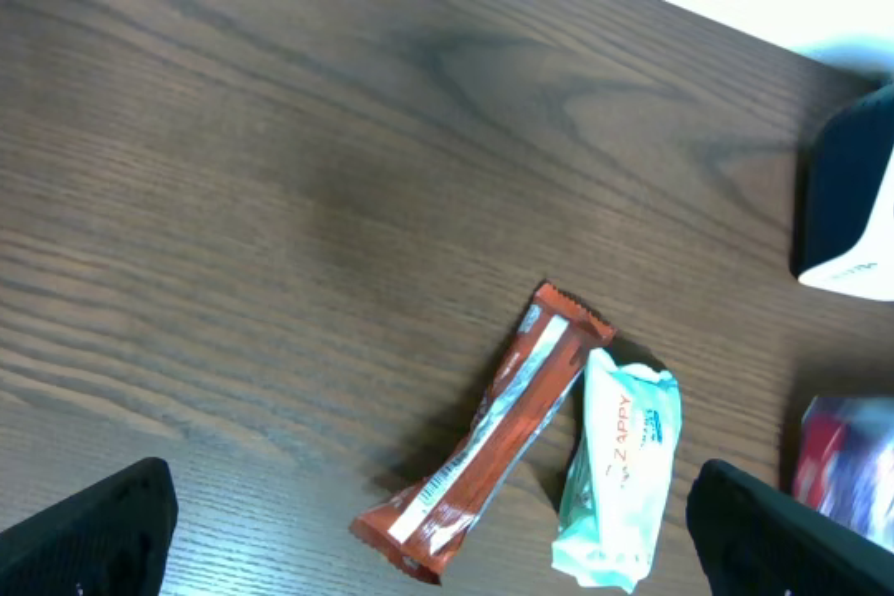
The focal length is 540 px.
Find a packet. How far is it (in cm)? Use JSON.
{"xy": [414, 528], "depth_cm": 25.3}
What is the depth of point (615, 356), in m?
0.33
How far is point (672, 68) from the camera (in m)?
0.36
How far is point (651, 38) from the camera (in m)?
0.36
